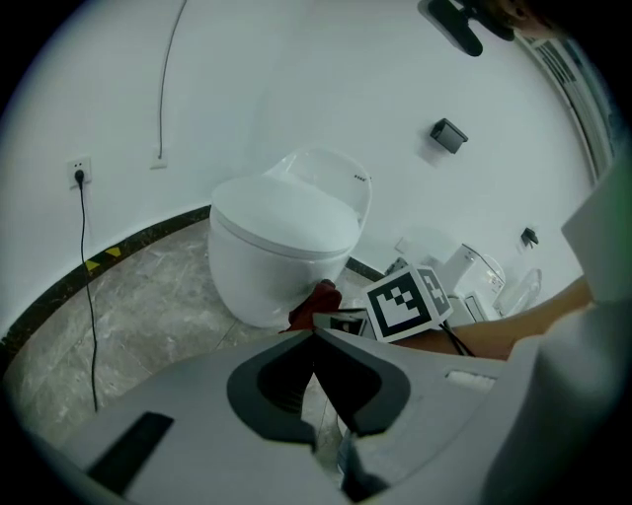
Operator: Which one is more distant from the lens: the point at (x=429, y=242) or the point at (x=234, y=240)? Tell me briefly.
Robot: The farther one is the point at (x=429, y=242).
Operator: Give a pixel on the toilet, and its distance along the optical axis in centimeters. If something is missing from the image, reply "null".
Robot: (x=280, y=247), 22.3 cm
